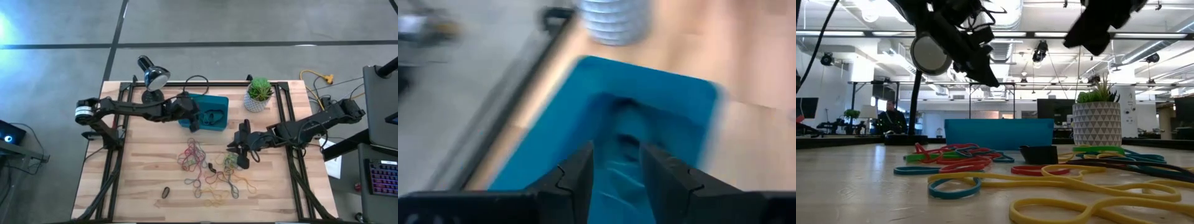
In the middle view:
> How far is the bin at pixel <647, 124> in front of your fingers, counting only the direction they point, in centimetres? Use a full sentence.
For the fingertips to be even with the bin at pixel <647, 124>, the arm must advance 15.7 cm.
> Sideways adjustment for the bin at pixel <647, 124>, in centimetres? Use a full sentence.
Seen from the wrist camera, the bin at pixel <647, 124> is offset from the fingertips by 5.6 cm to the right.
